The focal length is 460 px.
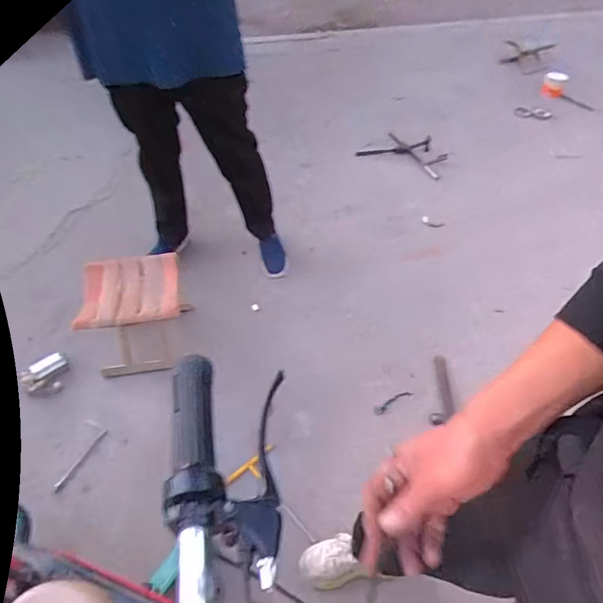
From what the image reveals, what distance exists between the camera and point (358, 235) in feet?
5.754

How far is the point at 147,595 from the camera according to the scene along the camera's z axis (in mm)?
822

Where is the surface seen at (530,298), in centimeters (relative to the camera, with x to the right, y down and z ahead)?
(85.2, -1.0, 169.7)

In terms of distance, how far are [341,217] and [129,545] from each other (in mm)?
1268

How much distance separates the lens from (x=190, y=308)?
1.517m

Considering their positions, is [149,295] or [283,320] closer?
[149,295]

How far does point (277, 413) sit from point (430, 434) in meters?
0.982

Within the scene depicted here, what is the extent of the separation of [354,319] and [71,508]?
3.376ft

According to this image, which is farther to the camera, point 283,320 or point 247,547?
point 283,320

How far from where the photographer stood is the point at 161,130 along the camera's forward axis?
4.235 ft

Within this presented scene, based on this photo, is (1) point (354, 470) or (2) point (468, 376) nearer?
(1) point (354, 470)

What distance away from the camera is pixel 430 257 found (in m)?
1.778

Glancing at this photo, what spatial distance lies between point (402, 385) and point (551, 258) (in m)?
0.928

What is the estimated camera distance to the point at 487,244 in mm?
1845

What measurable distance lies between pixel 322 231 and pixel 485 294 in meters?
0.659

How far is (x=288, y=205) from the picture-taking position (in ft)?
5.625

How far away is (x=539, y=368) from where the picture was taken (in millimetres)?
390

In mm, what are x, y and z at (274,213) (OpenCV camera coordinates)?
(-99, -318, 1650)

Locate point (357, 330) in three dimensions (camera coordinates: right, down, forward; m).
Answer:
(0.198, 0.102, 1.629)

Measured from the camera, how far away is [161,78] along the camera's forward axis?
1.037m

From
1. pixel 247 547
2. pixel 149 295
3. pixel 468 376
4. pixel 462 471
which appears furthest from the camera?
pixel 468 376

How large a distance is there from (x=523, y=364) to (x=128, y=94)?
1103 millimetres

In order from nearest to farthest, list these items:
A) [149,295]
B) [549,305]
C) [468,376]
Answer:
[149,295], [468,376], [549,305]
